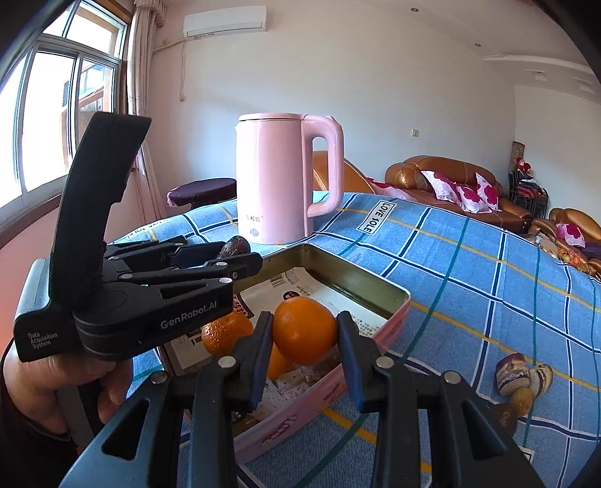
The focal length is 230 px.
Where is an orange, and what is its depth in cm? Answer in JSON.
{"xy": [305, 332], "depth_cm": 10.5}
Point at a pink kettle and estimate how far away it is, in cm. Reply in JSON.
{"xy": [274, 144], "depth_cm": 31.4}
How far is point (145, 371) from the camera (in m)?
0.16
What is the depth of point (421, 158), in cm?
221.1
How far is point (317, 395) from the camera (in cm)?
12.3
